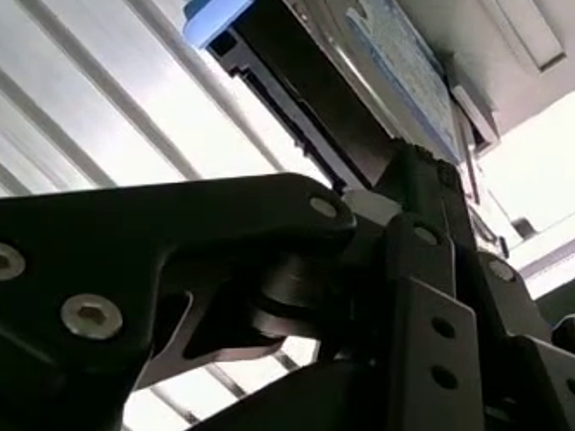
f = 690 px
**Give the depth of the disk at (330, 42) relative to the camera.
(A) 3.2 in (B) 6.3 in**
(B)

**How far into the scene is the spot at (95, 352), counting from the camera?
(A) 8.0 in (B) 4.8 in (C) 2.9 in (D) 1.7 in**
(C)

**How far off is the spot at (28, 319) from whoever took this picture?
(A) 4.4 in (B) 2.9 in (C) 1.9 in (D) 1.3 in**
(B)

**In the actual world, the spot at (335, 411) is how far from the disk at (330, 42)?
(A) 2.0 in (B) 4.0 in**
(B)

